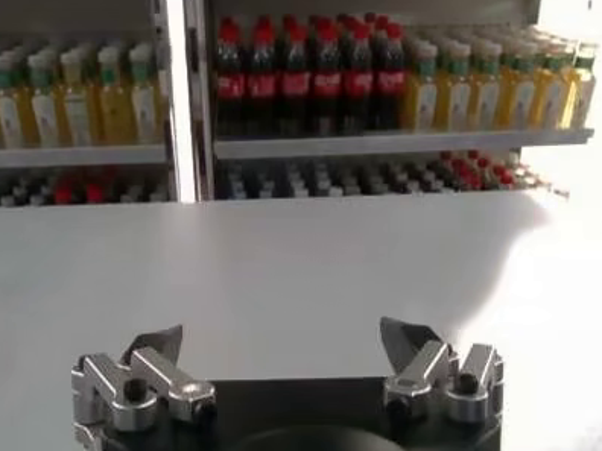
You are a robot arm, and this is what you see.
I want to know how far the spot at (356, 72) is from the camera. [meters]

The depth is 1.100m.

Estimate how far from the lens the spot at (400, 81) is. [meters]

About 1.114m.

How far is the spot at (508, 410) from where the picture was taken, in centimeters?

It's 31.4cm away.

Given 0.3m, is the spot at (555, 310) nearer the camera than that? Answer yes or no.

no

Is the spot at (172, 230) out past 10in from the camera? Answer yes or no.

yes

